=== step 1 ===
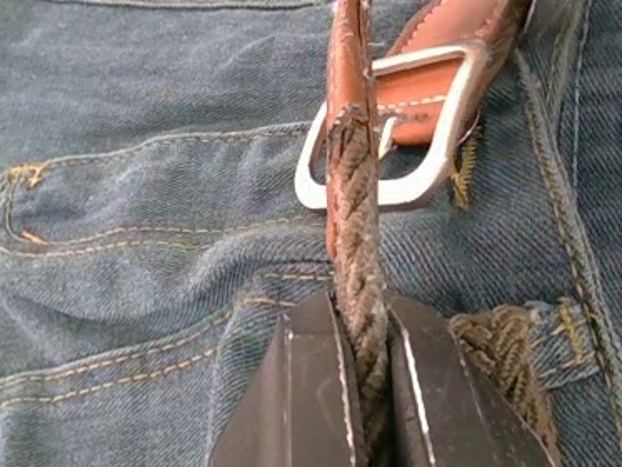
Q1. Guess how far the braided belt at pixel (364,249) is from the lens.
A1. 0.084 metres

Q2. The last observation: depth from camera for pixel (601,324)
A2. 0.117 metres

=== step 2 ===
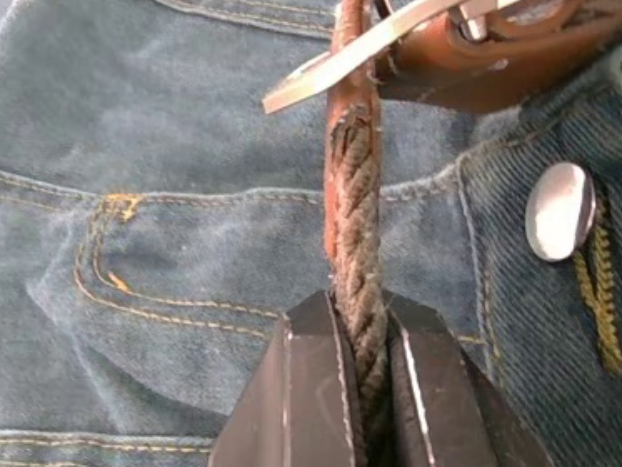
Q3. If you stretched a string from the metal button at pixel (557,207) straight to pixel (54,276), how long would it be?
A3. 0.149 metres

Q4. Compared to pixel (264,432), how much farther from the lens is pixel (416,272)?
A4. 0.070 metres

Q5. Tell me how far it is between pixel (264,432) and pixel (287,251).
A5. 0.096 metres

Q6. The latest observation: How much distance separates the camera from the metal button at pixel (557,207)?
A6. 0.109 metres

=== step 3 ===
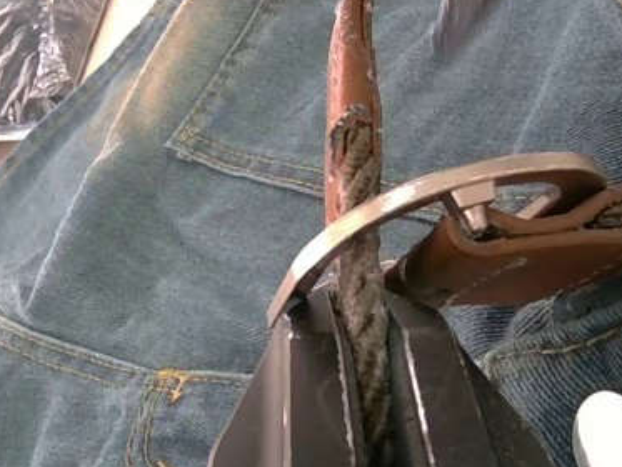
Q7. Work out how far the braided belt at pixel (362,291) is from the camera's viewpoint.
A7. 0.078 metres

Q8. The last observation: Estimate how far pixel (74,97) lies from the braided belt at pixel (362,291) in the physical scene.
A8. 0.384 metres

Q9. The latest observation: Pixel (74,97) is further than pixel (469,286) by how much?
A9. 0.328 metres

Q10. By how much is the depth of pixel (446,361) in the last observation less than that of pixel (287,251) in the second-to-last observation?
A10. 0.090 metres

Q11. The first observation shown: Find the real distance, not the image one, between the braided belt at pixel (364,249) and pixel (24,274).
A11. 0.143 metres

